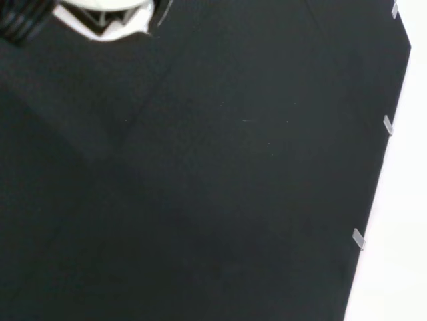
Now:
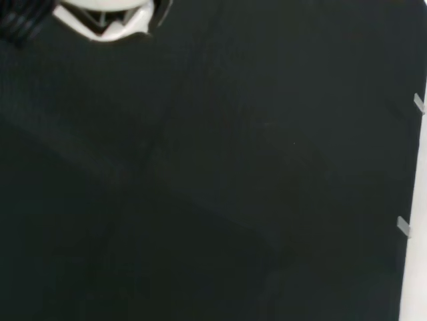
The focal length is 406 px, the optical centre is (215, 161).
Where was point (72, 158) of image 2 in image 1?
[52, 121]
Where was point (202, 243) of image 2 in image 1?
[169, 226]
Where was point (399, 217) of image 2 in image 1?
[355, 229]
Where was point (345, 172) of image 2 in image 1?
[311, 179]
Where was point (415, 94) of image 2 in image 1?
[385, 116]
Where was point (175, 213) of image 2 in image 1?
[147, 193]
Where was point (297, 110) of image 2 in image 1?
[276, 112]
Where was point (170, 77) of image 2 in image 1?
[160, 58]
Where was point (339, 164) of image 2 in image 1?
[307, 170]
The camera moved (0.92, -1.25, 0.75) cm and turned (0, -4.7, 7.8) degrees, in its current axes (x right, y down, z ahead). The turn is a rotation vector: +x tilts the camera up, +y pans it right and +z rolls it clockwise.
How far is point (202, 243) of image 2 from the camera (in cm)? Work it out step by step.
In image 1: (169, 226)
Lens distortion: small
Corrected for the turn = (169, 226) rotated by (0, 4.7, -7.8) degrees = (212, 229)
Shift in y = 229 - 243 = -14 px
Pixels from centre = 229 - 161 = 68 px
Depth = (focal length · move down - pixels from centre · move ahead) / shift = (406 · (-1.25) - 68 · 0.75) / (-14) = (-507.5 - 51) / (-14) = -558.5 / (-14) = 39.9 cm
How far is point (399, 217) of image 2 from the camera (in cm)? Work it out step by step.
In image 1: (355, 229)
Lens distortion: small
Corrected for the turn = (355, 229) rotated by (0, 4.7, -7.8) degrees = (402, 209)
Shift in y = 209 - 217 = -8 px, too small to triangulate
Depth ≈ 68.8 cm
